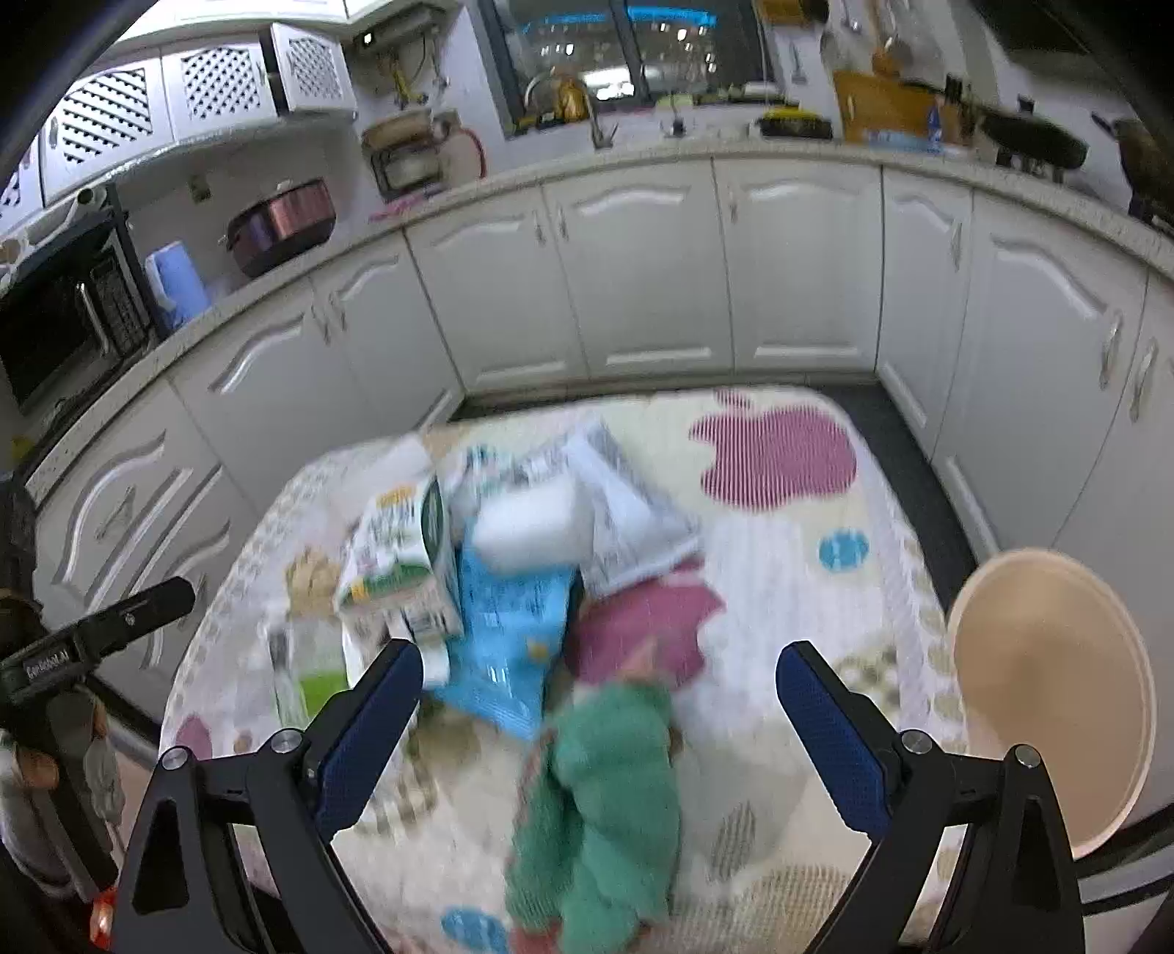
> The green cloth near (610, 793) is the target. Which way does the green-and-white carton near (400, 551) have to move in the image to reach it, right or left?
Right
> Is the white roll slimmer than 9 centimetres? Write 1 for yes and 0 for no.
1
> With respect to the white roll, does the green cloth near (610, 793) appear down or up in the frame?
Down
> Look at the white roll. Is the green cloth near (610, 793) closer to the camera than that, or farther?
Closer
